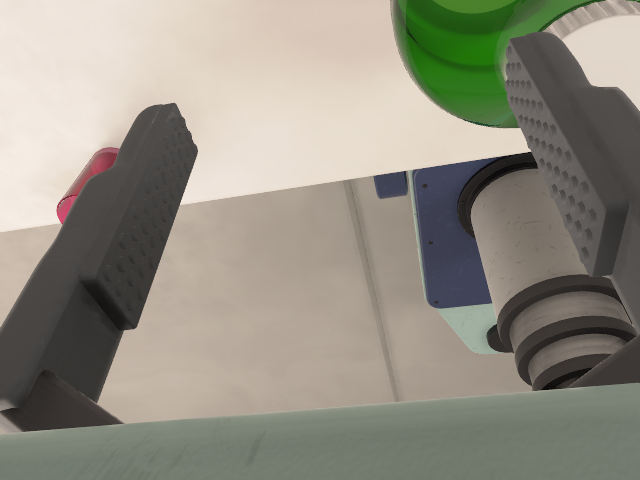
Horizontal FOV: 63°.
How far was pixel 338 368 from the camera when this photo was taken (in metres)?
1.648

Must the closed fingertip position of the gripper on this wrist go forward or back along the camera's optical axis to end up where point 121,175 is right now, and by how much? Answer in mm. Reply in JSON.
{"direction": "back", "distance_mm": 21}

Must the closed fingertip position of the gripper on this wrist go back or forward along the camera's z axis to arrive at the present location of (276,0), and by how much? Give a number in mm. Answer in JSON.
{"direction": "forward", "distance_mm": 328}

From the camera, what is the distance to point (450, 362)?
1.602 m

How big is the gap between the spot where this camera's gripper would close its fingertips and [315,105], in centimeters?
41.3

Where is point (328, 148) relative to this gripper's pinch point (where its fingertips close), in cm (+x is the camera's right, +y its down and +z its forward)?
(0.4, -6.5, 43.6)

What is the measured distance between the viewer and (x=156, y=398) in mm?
1825

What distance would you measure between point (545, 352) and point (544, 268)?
10.4 cm

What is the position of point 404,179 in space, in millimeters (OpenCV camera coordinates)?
(153, -110, 939)

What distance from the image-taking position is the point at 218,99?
0.529 m

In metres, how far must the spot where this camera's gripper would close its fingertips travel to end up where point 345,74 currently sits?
0.396

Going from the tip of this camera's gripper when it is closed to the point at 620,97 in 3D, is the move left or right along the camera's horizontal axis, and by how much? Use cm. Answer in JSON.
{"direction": "right", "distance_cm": 4.8}

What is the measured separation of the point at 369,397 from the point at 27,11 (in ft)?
5.112

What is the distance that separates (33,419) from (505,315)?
0.647 meters

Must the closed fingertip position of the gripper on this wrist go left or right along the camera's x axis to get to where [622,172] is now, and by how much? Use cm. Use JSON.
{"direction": "right", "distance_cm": 4.1}

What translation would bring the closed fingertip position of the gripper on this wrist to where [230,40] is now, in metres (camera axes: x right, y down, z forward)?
(-0.089, -0.152, 0.355)

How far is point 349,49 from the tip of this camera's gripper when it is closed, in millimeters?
386

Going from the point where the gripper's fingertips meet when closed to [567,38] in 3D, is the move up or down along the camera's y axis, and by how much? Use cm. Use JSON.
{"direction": "up", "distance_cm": 4.8}

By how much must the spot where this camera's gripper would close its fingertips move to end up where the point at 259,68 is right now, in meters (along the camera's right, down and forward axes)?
(-0.064, -0.132, 0.374)

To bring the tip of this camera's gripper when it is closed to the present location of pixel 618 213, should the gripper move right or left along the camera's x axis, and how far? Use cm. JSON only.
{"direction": "right", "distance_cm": 3.9}
